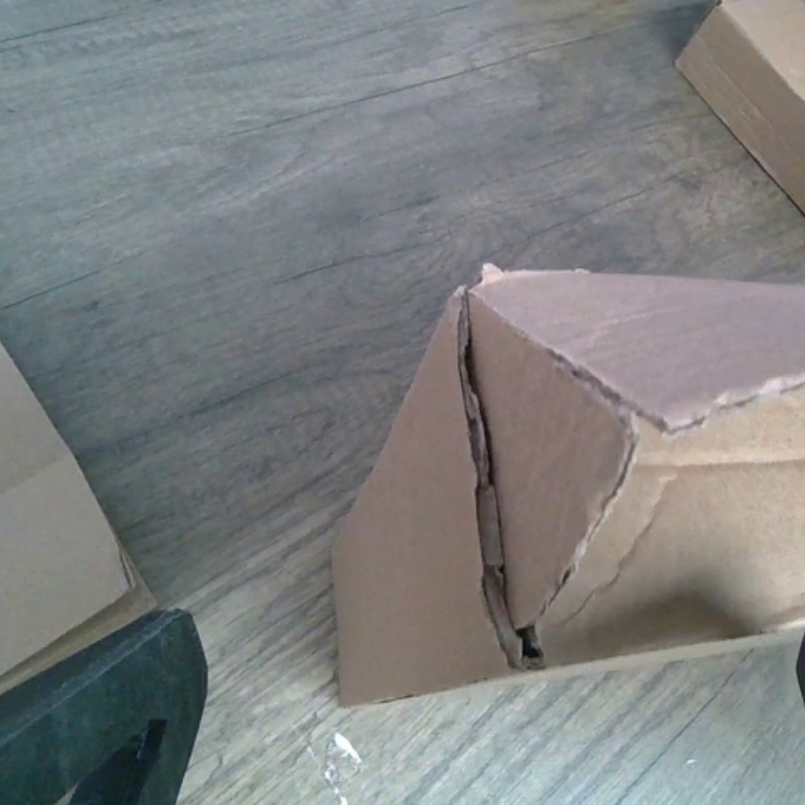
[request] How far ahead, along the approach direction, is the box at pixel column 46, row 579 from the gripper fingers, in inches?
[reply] around 3.6 in
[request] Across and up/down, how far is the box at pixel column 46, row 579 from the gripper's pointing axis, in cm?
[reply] 14.4 cm left, then 6.4 cm down
